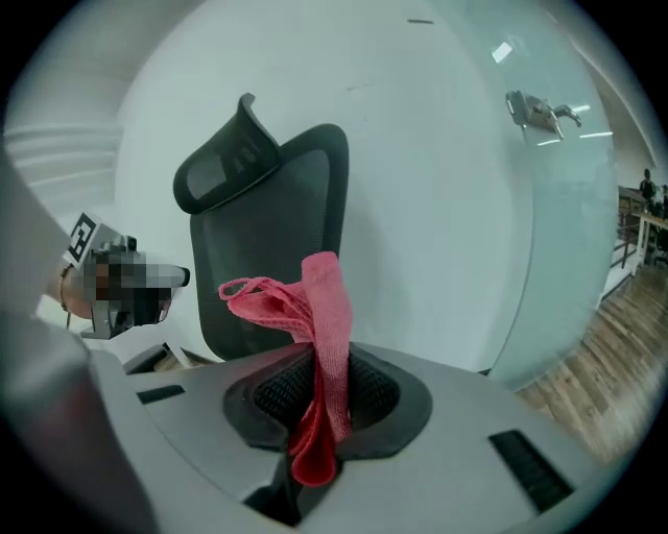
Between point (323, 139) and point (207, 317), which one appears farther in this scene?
point (207, 317)

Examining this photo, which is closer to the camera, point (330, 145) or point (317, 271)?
point (317, 271)

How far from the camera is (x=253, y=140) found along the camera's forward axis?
7.91 inches

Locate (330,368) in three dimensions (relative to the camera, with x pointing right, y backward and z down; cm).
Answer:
(-0.2, -8.8, 6.6)

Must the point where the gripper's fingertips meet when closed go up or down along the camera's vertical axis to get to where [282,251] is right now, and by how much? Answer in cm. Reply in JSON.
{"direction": "up", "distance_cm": 7.4}

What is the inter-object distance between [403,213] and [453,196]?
0.122 metres

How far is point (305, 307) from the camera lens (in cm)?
10.5

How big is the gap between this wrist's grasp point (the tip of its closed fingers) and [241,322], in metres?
0.320

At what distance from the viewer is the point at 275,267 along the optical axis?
28.6 centimetres

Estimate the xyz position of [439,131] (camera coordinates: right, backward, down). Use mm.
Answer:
(252, -265, -313)

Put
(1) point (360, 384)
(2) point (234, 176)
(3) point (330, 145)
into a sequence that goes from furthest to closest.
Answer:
1. (2) point (234, 176)
2. (3) point (330, 145)
3. (1) point (360, 384)

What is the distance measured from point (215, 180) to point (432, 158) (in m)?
0.495

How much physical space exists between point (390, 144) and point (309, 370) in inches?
16.57

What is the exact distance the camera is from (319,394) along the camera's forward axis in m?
0.092

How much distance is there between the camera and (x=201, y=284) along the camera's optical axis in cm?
39.1

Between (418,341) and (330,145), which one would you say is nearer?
(330,145)

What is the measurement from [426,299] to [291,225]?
0.310 m

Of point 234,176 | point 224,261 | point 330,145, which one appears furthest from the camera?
point 224,261

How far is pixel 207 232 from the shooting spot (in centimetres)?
38.3

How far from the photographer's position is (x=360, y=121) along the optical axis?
0.296 metres

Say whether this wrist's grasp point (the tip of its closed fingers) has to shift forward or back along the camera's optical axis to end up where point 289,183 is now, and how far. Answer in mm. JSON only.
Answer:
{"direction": "forward", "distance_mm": 147}

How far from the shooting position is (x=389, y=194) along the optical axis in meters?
0.303

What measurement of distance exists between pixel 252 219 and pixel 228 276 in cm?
16.3

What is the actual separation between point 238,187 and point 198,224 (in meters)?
0.238

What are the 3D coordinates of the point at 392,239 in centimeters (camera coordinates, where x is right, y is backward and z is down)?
(12.2, -31.1, -5.0)

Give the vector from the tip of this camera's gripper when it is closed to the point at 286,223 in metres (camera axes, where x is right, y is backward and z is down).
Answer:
(-0.077, -0.161, -0.124)

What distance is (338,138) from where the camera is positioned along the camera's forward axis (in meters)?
0.204
